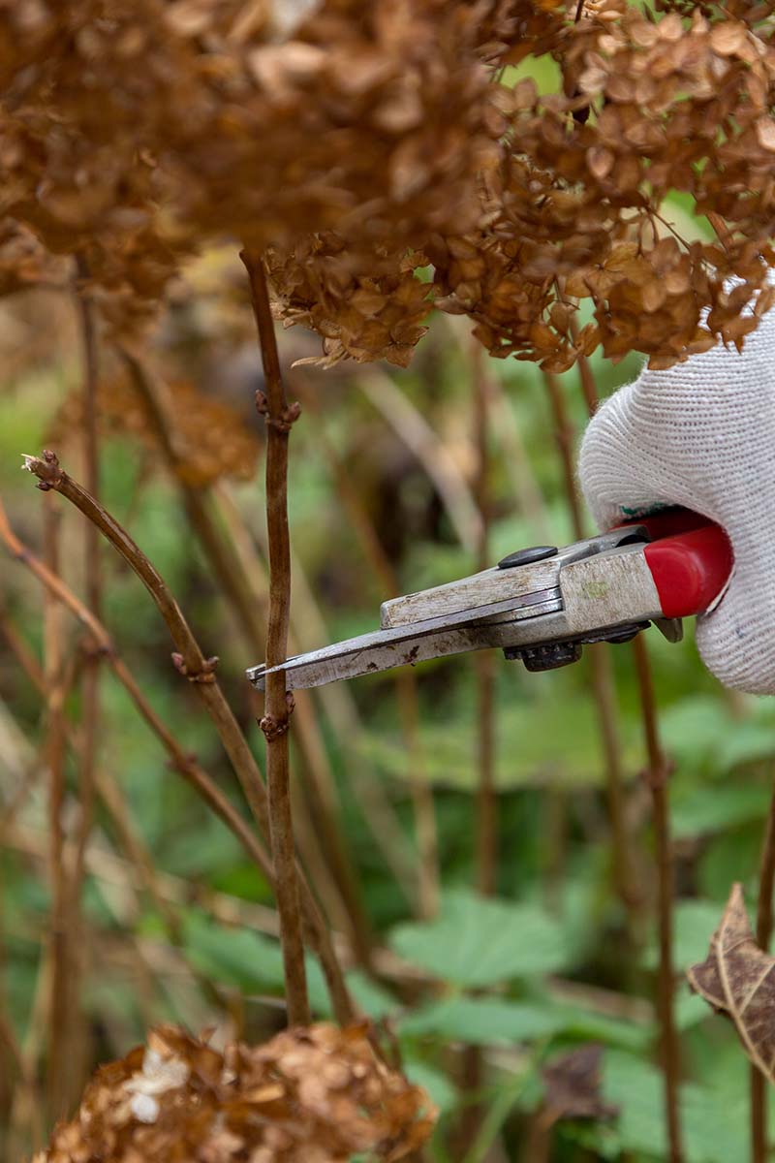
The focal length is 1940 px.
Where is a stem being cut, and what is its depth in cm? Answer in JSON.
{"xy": [275, 646], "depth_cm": 50.5}
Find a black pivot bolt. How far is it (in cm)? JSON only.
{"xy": [546, 655], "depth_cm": 50.4}
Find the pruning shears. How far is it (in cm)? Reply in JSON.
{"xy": [541, 604], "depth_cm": 49.5}
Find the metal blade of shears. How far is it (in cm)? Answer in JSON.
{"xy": [410, 641], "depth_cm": 49.9}
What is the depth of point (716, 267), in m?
0.469
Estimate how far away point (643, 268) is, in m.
0.458
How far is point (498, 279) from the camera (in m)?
0.469
